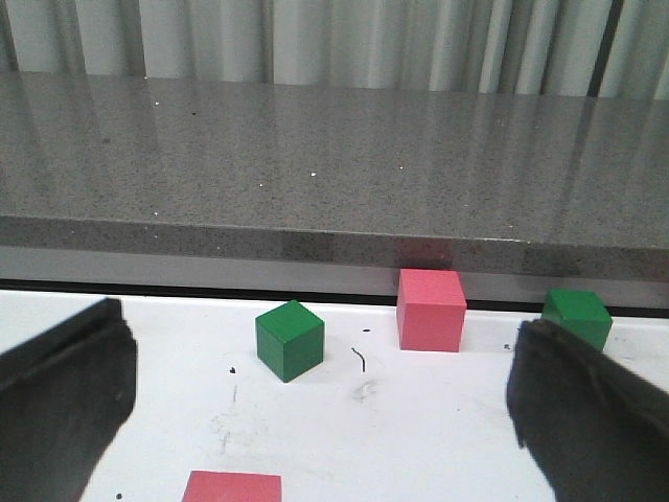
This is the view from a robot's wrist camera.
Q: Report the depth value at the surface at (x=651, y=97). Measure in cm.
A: Looks like 110.2 cm.
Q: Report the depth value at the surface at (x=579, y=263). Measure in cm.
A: Looks like 55.2 cm.
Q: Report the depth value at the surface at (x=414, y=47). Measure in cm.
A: Looks like 109.8 cm.
